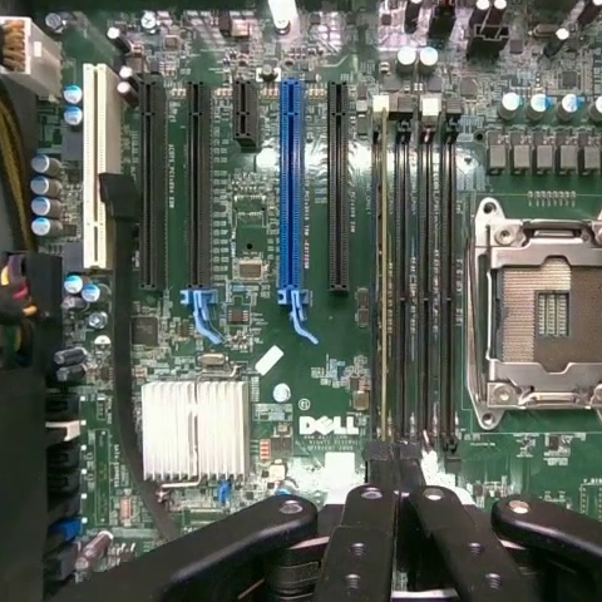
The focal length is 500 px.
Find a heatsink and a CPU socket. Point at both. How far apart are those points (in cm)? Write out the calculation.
Heatsink: at (196, 427), depth ≈ 21.5 cm
CPU socket: at (552, 282), depth ≈ 22.0 cm
Offset across the image ≈ 17.0 cm
Depth offset = 22.0 − 21.5 = 0.5 cm
Total distance = √(offset across the image² + depth offset²) = √(17.0² + 0.5²) = 17.0 cm
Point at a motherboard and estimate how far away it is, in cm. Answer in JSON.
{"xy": [393, 247], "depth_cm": 22.0}
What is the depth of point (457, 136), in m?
0.216
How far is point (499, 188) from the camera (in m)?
0.222
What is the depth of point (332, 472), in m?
0.223
